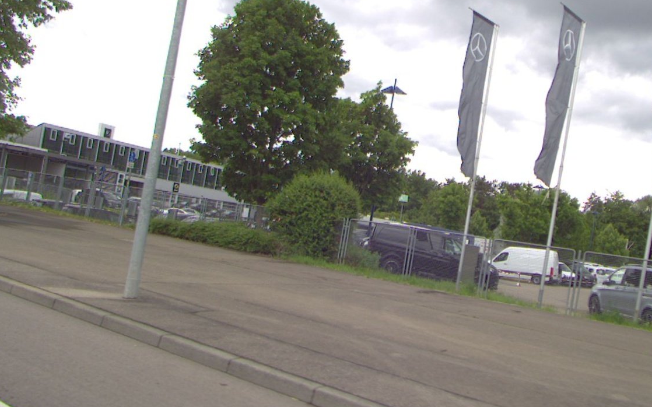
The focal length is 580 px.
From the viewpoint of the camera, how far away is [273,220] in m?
21.0

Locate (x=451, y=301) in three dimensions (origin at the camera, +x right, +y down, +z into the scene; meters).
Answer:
(2.85, 2.14, 12.73)

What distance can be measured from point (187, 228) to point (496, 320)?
13.9 m

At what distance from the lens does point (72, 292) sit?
7.75 metres

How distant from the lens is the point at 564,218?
5568cm

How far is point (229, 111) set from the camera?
866 inches

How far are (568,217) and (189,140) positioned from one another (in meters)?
44.1

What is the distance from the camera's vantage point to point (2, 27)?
28193 millimetres

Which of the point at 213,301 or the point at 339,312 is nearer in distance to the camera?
the point at 213,301

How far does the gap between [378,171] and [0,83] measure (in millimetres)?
16600

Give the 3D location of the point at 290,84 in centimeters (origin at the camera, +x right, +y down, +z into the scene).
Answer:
(-124, -425, 2187)

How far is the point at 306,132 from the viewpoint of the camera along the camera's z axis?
21731 millimetres

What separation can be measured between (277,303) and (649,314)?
9481 millimetres

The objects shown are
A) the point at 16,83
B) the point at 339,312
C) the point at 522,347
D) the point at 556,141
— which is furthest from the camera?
the point at 16,83

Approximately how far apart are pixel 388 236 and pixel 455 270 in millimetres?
2505

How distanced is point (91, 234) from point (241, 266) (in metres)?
6.39

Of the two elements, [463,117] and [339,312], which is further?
[463,117]

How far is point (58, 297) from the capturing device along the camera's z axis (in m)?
7.38

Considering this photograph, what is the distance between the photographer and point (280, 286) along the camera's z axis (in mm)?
11462

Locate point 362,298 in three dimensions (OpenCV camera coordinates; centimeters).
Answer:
(72, 180, 1119)

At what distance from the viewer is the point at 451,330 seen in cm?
847

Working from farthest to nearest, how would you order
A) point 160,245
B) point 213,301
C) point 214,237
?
point 214,237 > point 160,245 > point 213,301

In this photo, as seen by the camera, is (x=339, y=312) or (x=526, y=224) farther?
(x=526, y=224)
